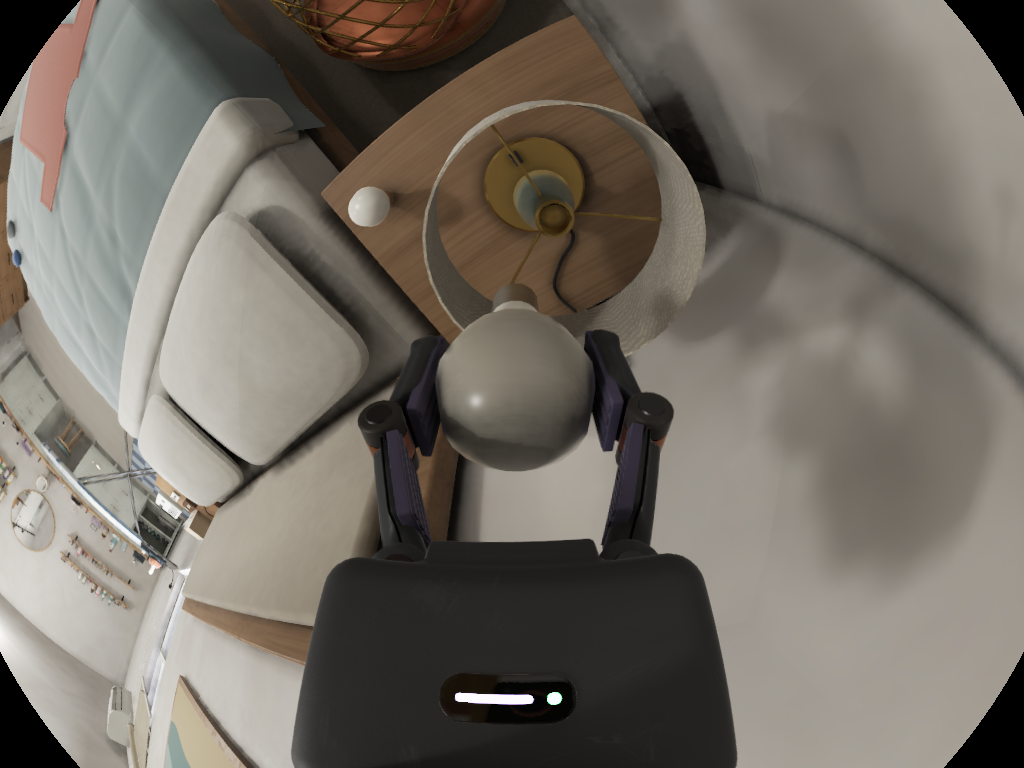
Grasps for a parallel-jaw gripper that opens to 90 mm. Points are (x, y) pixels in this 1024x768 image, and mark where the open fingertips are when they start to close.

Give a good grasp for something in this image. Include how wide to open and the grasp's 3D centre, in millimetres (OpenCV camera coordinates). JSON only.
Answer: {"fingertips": [[362, 181], [383, 229]], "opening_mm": 78, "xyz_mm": [-195, -250, 417]}

